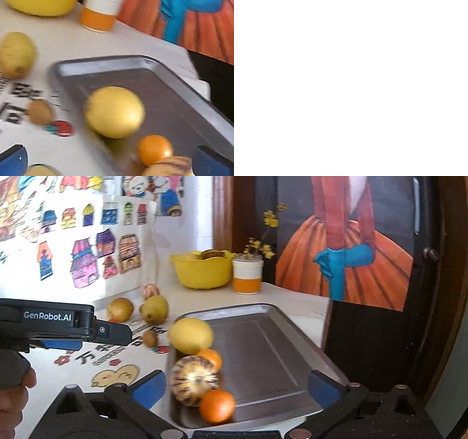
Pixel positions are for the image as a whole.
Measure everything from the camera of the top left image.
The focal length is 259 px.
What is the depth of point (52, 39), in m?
0.453
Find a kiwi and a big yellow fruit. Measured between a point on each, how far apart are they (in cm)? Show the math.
Kiwi: at (39, 111), depth ≈ 25.0 cm
Big yellow fruit: at (114, 117), depth ≈ 25.0 cm
Difference in the image plane ≈ 7.5 cm
Depth difference = 25.0 − 25.0 = 0.0 cm
Total distance = √(difference in the image plane² + depth difference²) = √(7.5² + 0.0²) = 7.5 cm
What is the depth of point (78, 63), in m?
0.370
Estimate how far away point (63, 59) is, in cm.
40.1
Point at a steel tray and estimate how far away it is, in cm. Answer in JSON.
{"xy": [101, 61], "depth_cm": 39.0}
